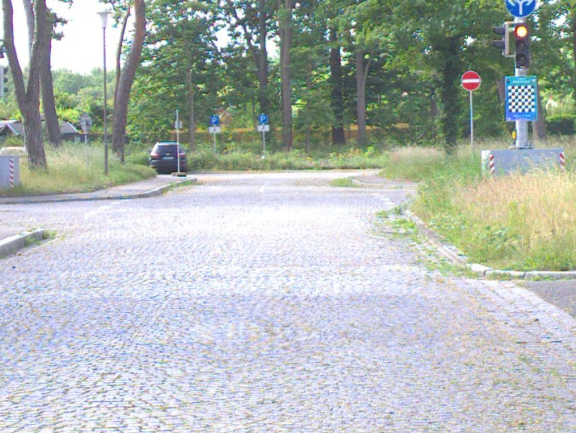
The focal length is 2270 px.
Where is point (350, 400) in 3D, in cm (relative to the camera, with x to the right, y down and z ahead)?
(36, 104, 1295)

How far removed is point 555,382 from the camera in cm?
1404

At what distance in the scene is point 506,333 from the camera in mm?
17517

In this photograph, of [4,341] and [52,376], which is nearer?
[52,376]

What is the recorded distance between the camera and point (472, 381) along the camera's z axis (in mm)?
13981

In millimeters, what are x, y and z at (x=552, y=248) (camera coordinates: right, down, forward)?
(2965, 357, 25434)

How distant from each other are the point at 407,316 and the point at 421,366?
3873 millimetres

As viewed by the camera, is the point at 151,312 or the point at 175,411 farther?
the point at 151,312

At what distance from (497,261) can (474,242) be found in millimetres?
3716

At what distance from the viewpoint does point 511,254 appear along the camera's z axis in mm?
26287

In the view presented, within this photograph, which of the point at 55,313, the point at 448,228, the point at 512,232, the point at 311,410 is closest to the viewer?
the point at 311,410

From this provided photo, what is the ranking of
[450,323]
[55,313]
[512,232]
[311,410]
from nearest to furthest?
[311,410]
[450,323]
[55,313]
[512,232]

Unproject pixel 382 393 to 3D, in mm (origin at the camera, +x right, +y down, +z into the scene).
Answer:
(550, 1025, 13271)

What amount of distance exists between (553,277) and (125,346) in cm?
911

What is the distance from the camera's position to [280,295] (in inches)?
807

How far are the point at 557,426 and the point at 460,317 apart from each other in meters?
6.59

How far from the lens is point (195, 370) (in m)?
14.5

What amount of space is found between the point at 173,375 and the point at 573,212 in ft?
44.9

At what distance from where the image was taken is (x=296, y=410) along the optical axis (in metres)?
12.4

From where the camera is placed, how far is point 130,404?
12.7 m

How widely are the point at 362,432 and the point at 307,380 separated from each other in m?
2.35

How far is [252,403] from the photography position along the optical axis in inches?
501

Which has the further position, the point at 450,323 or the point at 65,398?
the point at 450,323
